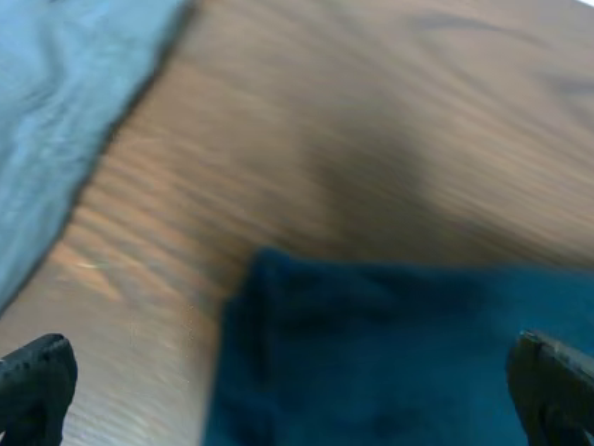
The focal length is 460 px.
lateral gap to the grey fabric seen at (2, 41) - left by 5.3 in
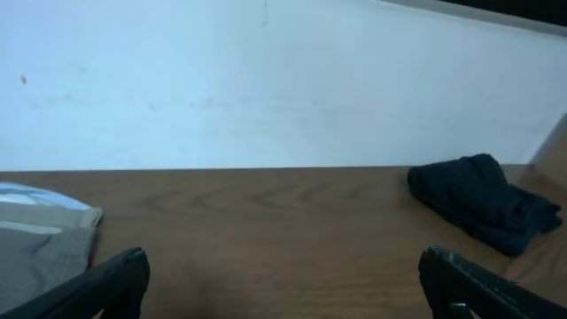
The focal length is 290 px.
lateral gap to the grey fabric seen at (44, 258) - left by 10.9 in
